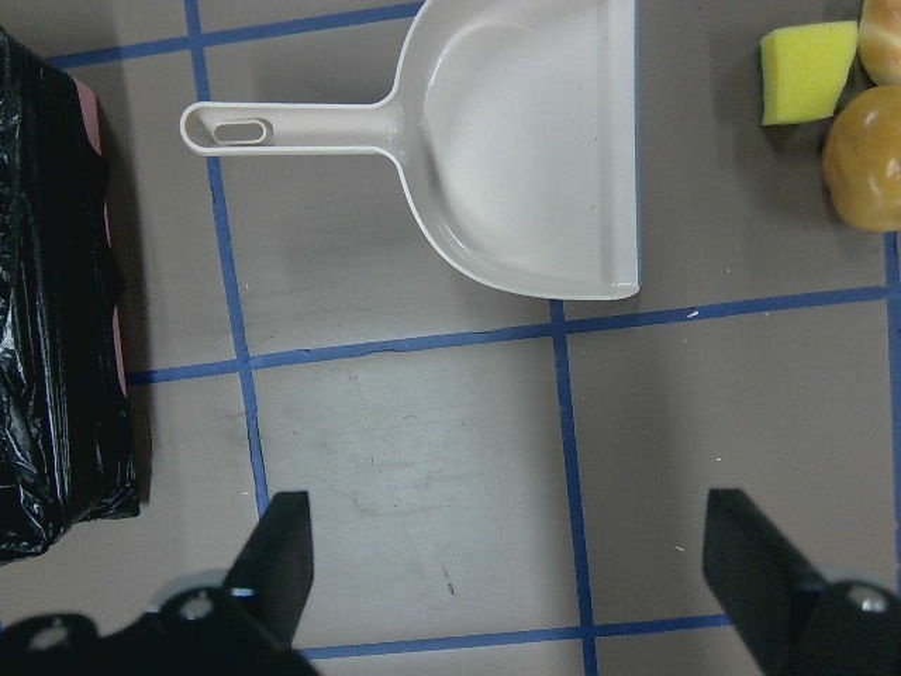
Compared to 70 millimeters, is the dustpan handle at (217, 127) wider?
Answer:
No.
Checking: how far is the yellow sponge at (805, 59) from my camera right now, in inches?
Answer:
16.9
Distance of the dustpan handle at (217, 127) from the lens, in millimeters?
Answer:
395
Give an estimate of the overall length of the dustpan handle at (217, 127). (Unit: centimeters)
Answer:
13.0
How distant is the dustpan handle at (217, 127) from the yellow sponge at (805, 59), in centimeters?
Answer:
37.9
